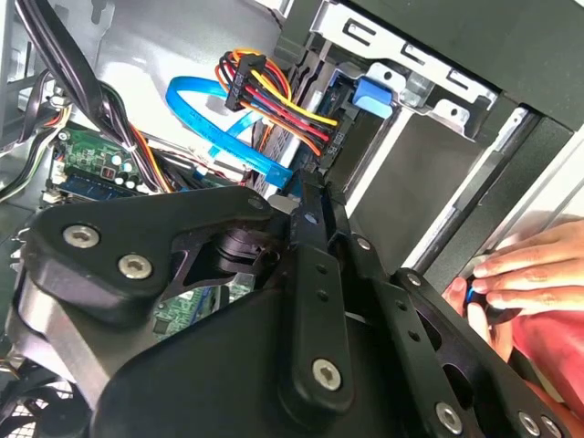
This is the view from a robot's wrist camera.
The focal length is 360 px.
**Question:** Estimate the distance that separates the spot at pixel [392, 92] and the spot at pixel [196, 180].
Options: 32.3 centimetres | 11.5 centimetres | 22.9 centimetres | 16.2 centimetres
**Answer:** 16.2 centimetres

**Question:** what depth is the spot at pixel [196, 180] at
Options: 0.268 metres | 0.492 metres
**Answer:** 0.268 metres

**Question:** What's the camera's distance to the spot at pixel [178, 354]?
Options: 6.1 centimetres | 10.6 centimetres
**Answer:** 6.1 centimetres

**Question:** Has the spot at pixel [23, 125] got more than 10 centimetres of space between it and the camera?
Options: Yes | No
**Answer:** Yes

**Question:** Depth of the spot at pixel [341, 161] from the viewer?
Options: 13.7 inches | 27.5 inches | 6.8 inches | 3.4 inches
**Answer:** 6.8 inches

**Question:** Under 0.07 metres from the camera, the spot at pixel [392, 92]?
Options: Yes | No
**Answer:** No

